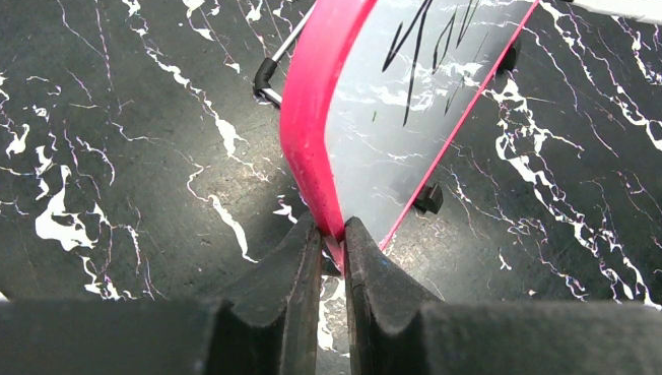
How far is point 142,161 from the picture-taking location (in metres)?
0.307

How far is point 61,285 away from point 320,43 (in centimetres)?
30.0

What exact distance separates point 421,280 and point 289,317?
0.948 feet

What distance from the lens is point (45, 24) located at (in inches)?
11.93

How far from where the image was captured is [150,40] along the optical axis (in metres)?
0.318

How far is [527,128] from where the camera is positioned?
15.02 inches

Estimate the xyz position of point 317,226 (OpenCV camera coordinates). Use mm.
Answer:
(-4, 11, 129)

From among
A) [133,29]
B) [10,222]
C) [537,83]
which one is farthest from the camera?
[537,83]

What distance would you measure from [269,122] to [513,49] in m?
0.224

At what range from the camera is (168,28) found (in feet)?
1.057

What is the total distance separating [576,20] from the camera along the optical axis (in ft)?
1.342

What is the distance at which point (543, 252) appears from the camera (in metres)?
0.370

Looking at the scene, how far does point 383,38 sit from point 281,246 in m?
0.058

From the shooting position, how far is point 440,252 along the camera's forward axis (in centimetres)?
34.9

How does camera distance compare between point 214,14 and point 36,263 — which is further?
point 214,14

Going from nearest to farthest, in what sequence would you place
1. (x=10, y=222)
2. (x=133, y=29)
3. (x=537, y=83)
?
(x=10, y=222), (x=133, y=29), (x=537, y=83)

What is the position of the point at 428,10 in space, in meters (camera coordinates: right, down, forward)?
(0.021, -0.038, 0.092)

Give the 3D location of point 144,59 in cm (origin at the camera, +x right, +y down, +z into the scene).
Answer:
(-13.5, -9.3, 31.6)

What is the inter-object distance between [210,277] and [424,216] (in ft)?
0.551

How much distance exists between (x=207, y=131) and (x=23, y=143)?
119 millimetres

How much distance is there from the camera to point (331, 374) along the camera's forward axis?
1.049 feet

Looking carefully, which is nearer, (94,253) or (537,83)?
(94,253)

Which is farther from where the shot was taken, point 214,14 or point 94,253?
point 214,14
